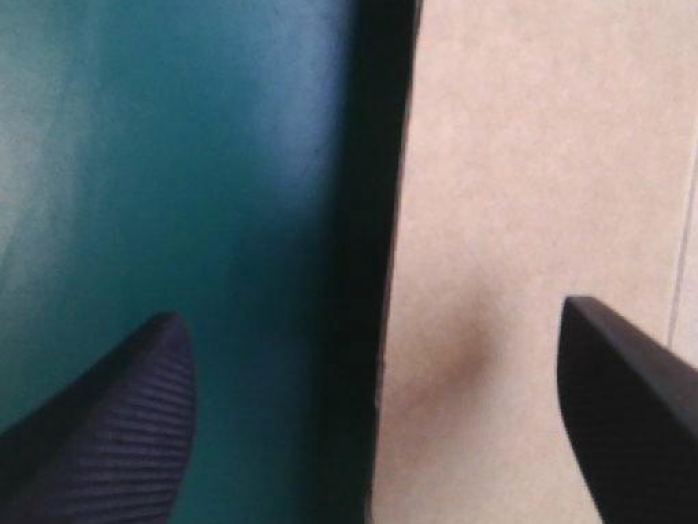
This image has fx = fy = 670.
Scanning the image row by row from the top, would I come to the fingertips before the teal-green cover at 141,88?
No.
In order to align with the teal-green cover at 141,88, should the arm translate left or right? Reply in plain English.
The teal-green cover at 141,88? left.
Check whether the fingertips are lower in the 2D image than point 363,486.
No.
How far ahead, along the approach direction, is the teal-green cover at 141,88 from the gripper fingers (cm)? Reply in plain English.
4.5 cm.
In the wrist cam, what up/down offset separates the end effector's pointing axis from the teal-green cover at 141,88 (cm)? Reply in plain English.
Nudge it 3.8 cm up.
